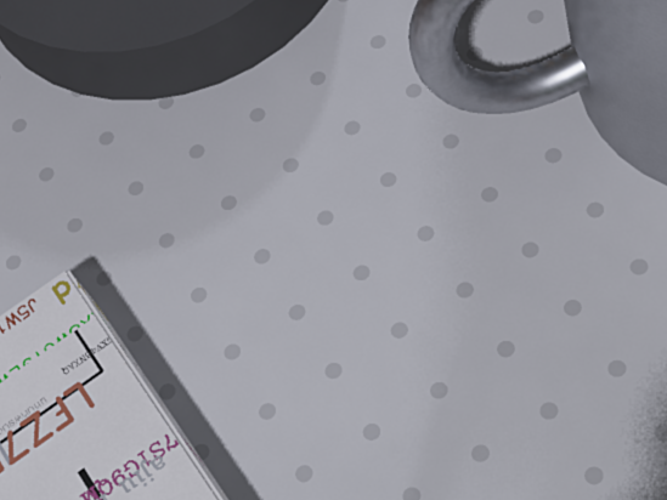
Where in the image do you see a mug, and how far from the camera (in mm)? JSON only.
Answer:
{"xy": [642, 10], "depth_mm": 342}

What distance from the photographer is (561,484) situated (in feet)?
1.243

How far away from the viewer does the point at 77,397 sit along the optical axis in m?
0.388

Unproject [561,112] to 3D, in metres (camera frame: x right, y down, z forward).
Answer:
(0.056, -0.034, 0.419)

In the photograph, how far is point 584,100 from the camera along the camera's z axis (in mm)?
412

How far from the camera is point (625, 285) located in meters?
0.396

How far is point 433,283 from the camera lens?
407 mm

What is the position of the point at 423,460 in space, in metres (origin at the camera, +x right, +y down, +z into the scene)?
(0.020, 0.047, 0.388)

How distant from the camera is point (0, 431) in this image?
38.8 cm

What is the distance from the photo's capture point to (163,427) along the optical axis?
0.380 meters

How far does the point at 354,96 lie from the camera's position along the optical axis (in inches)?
17.09
